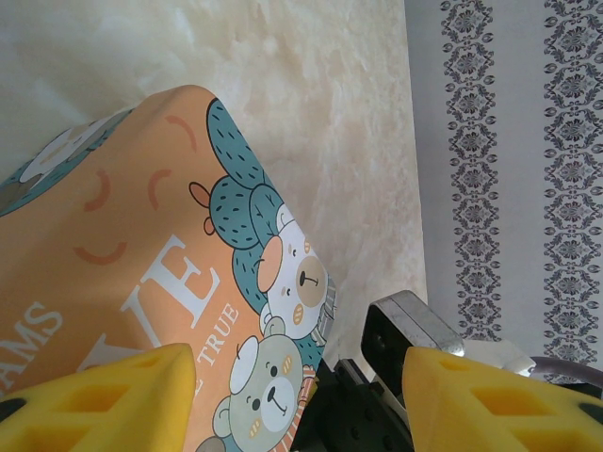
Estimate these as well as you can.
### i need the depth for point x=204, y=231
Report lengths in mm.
about 113 millimetres

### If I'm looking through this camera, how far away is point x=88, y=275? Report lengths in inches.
about 3.3 inches

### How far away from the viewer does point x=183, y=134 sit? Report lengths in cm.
about 10.6 centimetres

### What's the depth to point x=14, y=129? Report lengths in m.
about 0.133 metres

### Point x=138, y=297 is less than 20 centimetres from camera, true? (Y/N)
Y

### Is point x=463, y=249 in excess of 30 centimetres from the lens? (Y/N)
Y

